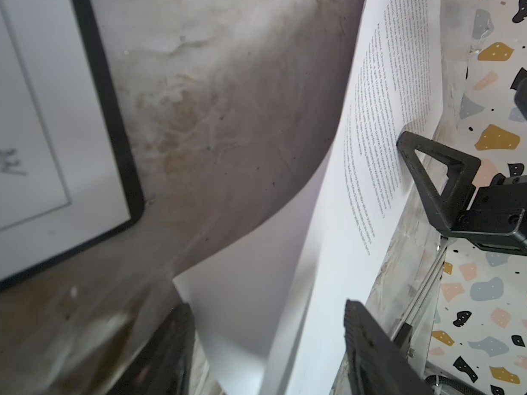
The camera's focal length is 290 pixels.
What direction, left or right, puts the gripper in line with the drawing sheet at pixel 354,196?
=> right
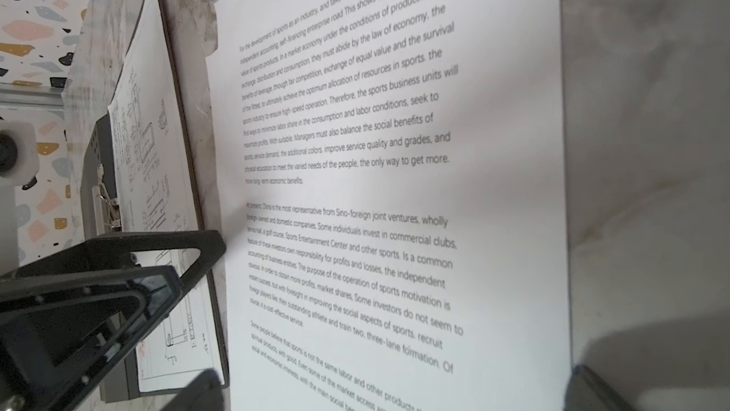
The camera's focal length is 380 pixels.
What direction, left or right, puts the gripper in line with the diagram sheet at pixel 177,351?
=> left
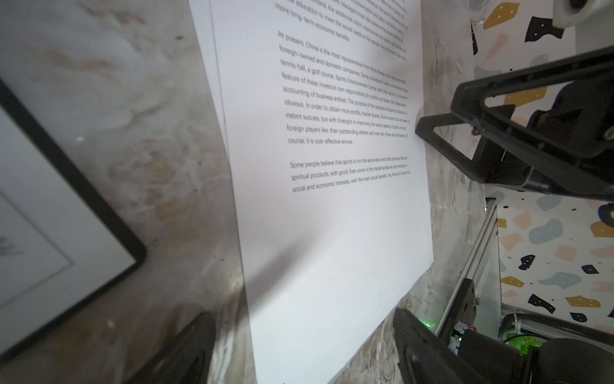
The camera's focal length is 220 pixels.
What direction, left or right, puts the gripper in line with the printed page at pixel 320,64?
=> right
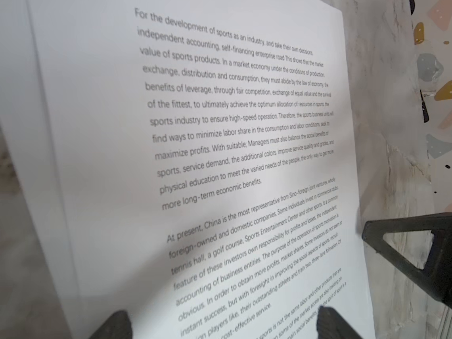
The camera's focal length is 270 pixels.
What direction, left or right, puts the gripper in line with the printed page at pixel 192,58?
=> left
